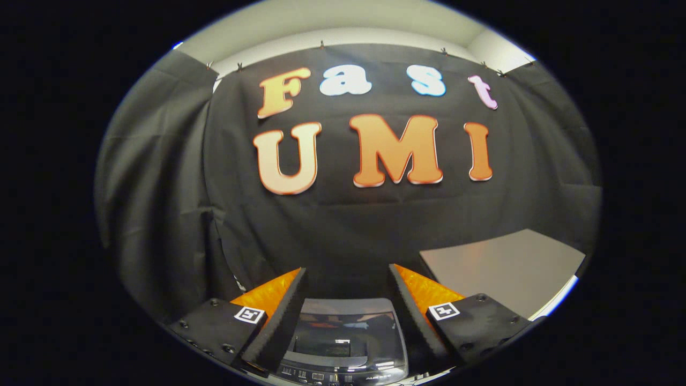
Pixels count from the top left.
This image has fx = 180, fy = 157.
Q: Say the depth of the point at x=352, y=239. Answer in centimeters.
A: 71.9
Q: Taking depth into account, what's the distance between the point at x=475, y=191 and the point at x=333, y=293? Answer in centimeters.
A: 89.0
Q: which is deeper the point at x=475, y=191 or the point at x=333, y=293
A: point at x=333, y=293
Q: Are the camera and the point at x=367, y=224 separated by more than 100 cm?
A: No.
